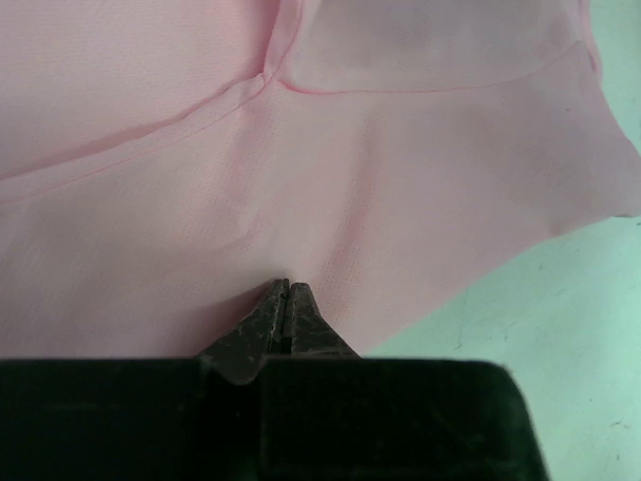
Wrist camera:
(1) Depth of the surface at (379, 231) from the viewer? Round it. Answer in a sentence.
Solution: Seen from the camera, the surface at (379, 231) lies at a depth of 17 cm.
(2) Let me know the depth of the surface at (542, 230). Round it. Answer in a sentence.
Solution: From where the picture was taken, the surface at (542, 230) is about 24 cm away.
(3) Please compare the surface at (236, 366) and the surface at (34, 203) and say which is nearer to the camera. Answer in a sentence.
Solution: Looking at the surface at (236, 366) and the surface at (34, 203), what sits nearer the lens is the surface at (236, 366).
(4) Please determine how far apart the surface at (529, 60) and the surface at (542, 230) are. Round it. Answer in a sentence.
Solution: Measured in 3D, the distance from the surface at (529, 60) to the surface at (542, 230) is 9 cm.
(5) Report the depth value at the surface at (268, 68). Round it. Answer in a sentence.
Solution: The range from the camera to the surface at (268, 68) is 14 cm.
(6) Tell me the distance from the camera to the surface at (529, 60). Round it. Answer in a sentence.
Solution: Along the camera's viewing axis, the surface at (529, 60) is 22 cm out.
